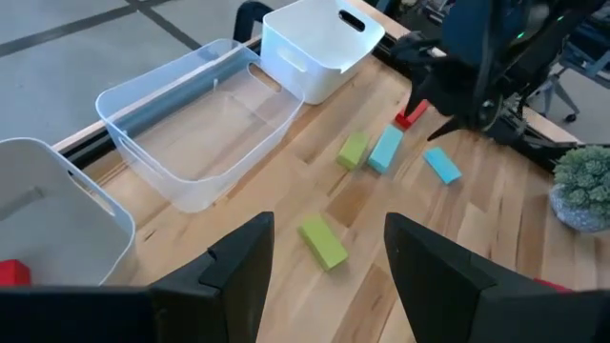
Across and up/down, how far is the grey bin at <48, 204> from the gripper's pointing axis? left 259 mm; down 72 mm
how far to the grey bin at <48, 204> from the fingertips 316 mm
